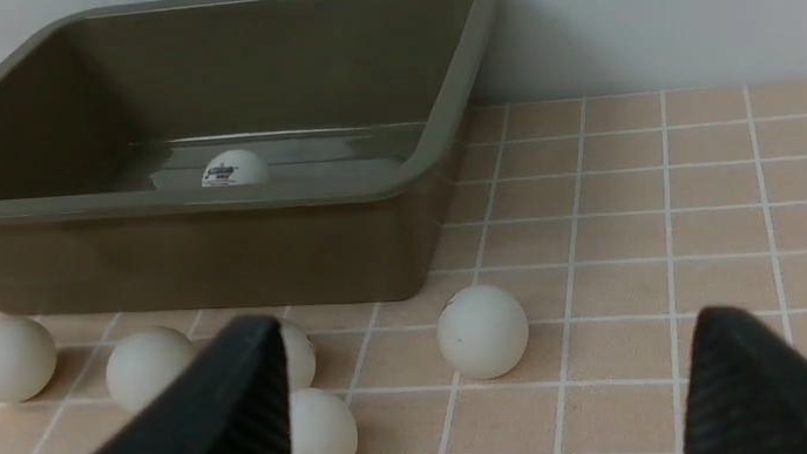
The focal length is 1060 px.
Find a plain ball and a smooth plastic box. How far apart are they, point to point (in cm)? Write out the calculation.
Plain ball: pixel (12, 353), depth ~ 50.4 cm
Smooth plastic box: pixel (314, 74), depth ~ 67.0 cm
Gap across the image ~ 18.3 cm
Depth gap = 67.0 - 50.4 = 16.6 cm
Total distance = sqrt(gap across the image**2 + depth gap**2) = sqrt(18.3**2 + 16.6**2) = 24.7 cm
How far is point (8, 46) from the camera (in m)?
0.737
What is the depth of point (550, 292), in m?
0.510
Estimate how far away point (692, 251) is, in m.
0.516
